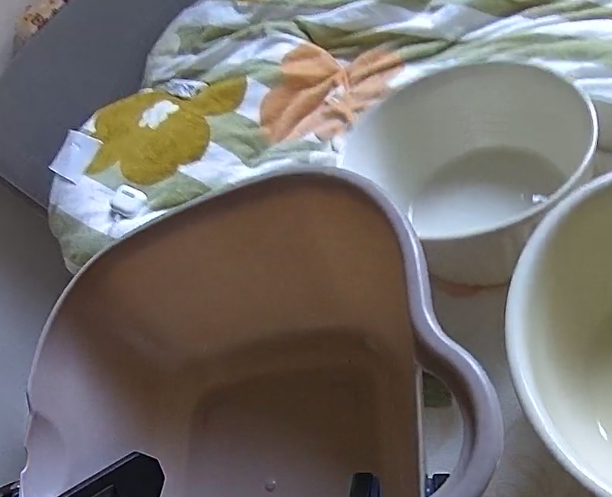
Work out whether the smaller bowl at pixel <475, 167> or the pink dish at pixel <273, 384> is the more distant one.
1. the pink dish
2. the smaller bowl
2

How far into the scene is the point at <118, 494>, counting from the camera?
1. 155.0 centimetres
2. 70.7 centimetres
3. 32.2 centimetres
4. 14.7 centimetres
4

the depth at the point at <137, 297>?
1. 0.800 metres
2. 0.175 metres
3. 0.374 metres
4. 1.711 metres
2

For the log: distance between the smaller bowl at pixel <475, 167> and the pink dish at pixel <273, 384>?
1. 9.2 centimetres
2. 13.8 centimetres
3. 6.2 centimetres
2

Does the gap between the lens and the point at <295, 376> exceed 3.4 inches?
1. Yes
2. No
1

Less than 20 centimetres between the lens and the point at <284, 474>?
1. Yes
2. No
1

